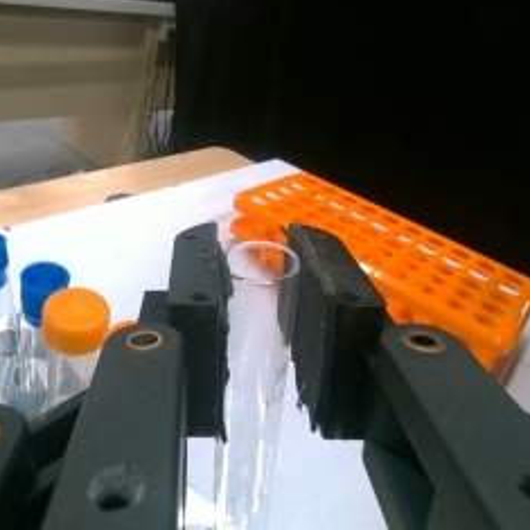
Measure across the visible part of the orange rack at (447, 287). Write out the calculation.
Actual span ≈ 24.4 cm
Opposite edges: (247, 189), (522, 330)
Span in pixels = √((522 − 247)² + (330 − 189)²) = 309 px
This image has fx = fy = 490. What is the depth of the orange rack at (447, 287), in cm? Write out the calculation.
Depth = focal length × actual span ÷ span in pixels = 490 × 24.4 ÷ 309 = 38.7 cm
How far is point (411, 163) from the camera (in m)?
1.132
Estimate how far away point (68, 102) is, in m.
1.700
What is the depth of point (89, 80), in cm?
170.2
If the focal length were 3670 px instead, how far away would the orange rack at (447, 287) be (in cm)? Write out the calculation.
Depth = focal length × actual span ÷ span in pixels = 3670 × 24.4 ÷ 309 = 289.8 cm
